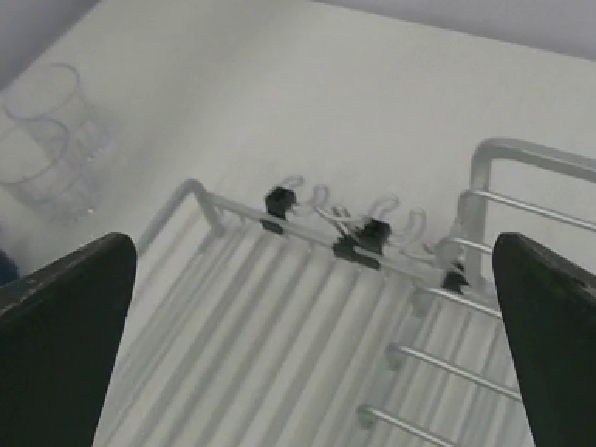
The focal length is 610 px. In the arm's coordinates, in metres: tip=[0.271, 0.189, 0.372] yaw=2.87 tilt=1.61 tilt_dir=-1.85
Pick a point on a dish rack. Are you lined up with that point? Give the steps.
Dish rack: pixel (313, 378)
Going straight down, the gripper lands: below the picture
Gap right in the picture ≈ -0.058 m
Gap up in the picture ≈ 0.115 m
Picture right, in the arm's axes = (cos(yaw), sin(yaw)) = (cos(2.87), sin(2.87)) = (-0.963, 0.268)
Picture up, in the arm's axes = (-sin(yaw), cos(yaw)) = (-0.268, -0.963)
Move = gap right · picture right + gap up · picture up = -0.058 · (-0.963, 0.268) + 0.115 · (-0.268, -0.963) = (0.025, -0.126) m
New position = tip + move = (0.271, 0.189) + (0.025, -0.126) = (0.296, 0.063) m
Distance to move = √(0.025² + (-0.126)²) = 0.128 m
Lined up (within 0.02 m)? 0.128 ≥ 0.02, so no
